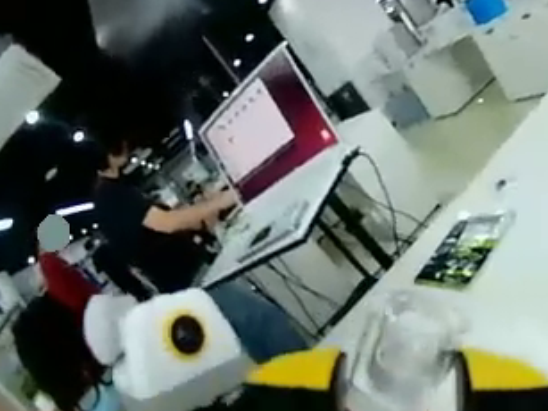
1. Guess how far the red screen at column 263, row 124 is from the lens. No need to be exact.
81 cm
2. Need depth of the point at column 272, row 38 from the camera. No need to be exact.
524 cm
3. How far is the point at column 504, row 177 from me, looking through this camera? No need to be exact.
57 cm
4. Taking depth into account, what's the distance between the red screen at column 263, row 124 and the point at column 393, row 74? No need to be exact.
395 cm
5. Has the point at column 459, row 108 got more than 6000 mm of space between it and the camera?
no
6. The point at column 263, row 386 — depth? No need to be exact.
9 cm
